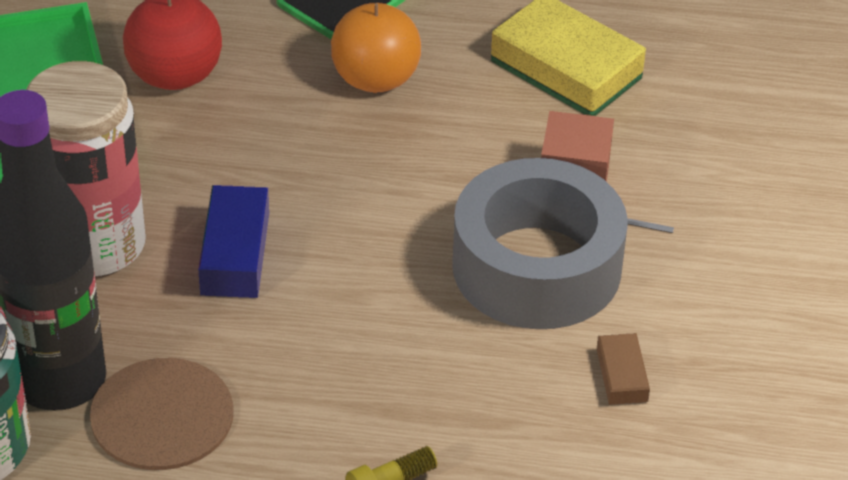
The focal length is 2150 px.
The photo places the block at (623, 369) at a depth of 1.39 m.
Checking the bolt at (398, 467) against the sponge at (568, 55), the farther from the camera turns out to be the sponge.
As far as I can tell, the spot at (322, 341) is 1.42 m from the camera.
